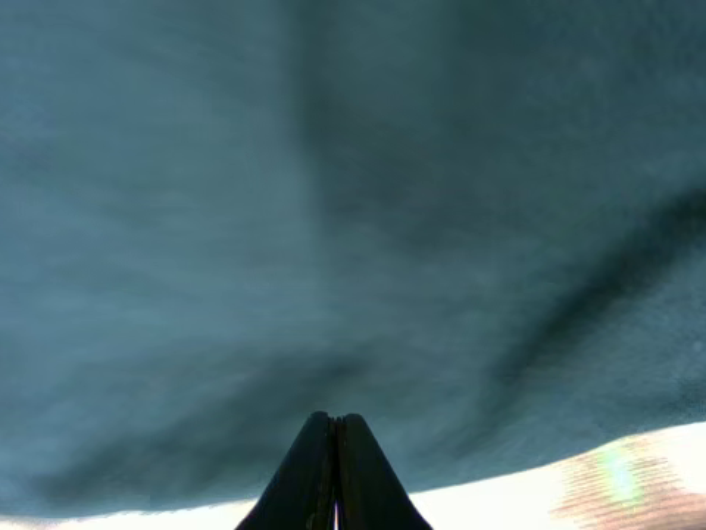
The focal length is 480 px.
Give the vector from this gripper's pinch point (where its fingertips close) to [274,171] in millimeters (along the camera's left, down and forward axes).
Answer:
(16, -58, 23)

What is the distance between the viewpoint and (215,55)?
99 mm

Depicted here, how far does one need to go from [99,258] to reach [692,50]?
0.517 ft

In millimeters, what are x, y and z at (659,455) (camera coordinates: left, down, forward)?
(-123, 76, 195)

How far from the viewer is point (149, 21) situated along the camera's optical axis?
9.5 centimetres

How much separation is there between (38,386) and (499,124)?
203mm

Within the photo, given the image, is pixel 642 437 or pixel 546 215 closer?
pixel 546 215

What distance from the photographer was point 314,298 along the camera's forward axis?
148 mm

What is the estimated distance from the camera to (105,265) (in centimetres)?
14.8

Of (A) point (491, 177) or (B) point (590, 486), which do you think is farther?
(B) point (590, 486)

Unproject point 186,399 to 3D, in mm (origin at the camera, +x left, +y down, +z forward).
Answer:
(67, 54, 188)

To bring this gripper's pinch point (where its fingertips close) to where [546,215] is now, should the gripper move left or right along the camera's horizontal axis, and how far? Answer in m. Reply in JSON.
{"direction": "right", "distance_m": 0.051}

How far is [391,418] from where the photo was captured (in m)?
0.178

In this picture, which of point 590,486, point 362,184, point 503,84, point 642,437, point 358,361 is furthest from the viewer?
point 590,486

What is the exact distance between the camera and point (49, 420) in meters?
0.207

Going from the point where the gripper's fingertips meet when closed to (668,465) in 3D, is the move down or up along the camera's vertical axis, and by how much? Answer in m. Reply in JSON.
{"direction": "down", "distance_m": 0.048}

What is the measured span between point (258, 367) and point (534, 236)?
10.4 centimetres

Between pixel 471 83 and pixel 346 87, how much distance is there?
0.026 metres

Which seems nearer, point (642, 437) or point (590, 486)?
point (642, 437)

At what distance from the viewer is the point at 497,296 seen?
14.0 centimetres

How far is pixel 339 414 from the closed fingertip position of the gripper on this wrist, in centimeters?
9.0

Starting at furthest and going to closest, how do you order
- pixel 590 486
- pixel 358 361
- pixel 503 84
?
pixel 590 486 > pixel 358 361 > pixel 503 84

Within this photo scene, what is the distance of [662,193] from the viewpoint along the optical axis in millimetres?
110

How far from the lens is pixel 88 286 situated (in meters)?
0.155

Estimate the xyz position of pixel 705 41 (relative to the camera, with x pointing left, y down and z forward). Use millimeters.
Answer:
(-64, -41, 88)
